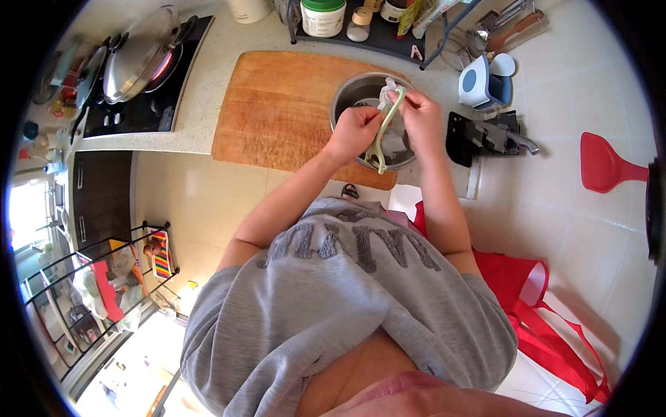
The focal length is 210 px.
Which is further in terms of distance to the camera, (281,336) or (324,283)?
(324,283)

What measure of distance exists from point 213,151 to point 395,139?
0.452 meters

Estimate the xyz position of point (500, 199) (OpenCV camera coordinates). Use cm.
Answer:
(42.3, -3.3, 43.3)

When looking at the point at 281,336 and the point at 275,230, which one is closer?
the point at 281,336

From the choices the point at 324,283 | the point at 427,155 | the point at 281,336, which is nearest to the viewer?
the point at 281,336

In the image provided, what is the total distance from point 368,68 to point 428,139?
1.084 feet

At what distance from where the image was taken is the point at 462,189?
0.563m

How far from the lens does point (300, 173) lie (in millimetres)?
295

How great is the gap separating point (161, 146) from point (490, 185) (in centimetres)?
100.3

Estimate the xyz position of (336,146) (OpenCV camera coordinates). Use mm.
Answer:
(-1, -93, 289)

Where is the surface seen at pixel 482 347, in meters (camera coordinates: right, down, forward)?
(0.149, 0.139, 0.147)

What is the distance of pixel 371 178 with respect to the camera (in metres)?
0.504

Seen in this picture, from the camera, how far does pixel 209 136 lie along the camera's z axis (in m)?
0.480

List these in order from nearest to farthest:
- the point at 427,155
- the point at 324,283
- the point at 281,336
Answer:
the point at 281,336 < the point at 324,283 < the point at 427,155

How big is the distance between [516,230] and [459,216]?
0.703ft

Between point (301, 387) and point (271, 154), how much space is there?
1.561ft

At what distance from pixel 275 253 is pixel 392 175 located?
37.3cm

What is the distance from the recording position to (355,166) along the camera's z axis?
503 mm

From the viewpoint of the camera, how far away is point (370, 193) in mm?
1406

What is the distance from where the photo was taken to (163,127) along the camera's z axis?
0.448 metres

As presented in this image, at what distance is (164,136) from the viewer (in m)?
0.475

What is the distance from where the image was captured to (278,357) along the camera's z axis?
121 mm
